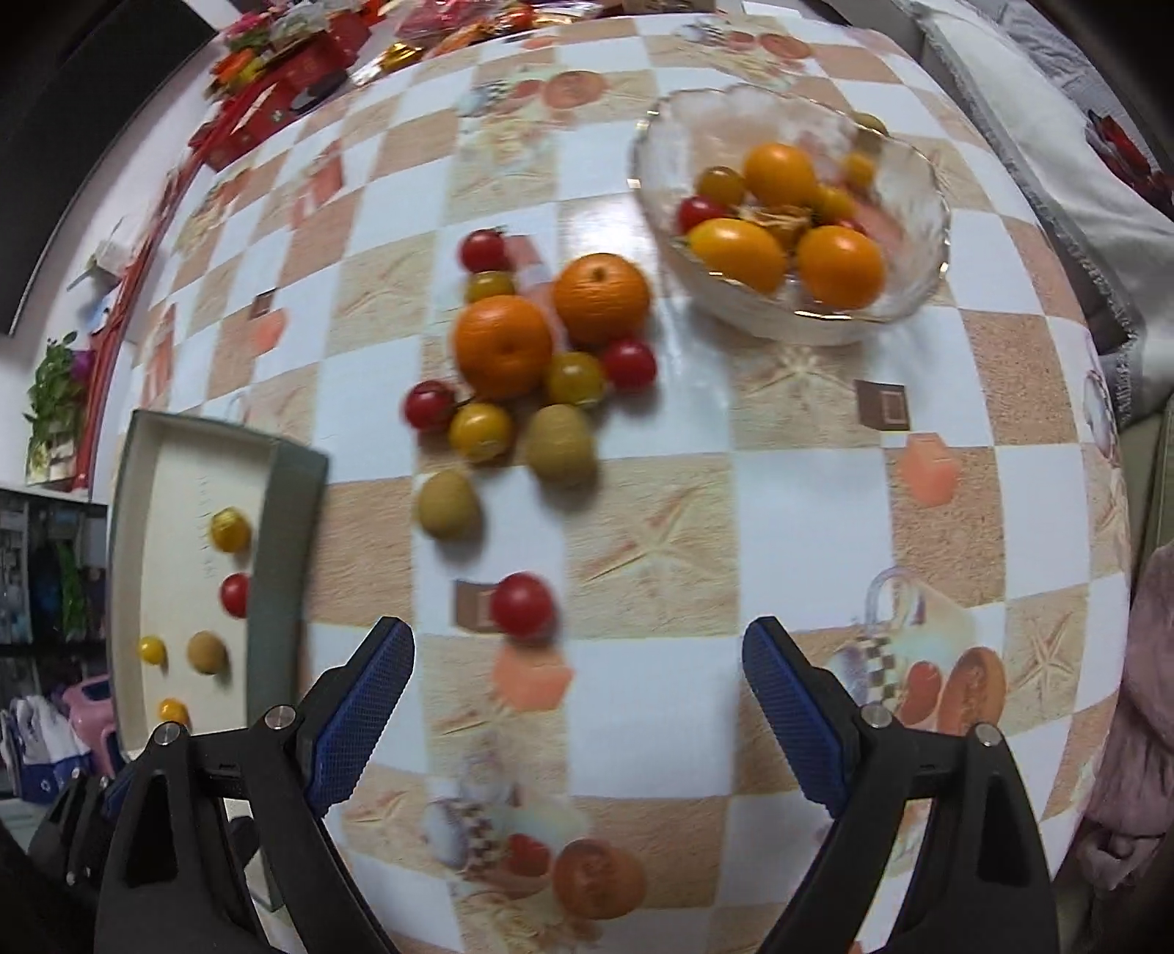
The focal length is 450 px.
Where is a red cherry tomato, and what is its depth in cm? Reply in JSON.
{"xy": [629, 362], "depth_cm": 15.2}
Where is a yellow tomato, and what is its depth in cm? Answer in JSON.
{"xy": [739, 249], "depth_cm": 13.0}
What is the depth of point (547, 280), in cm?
18.1
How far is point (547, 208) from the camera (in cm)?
18.6
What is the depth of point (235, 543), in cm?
18.4
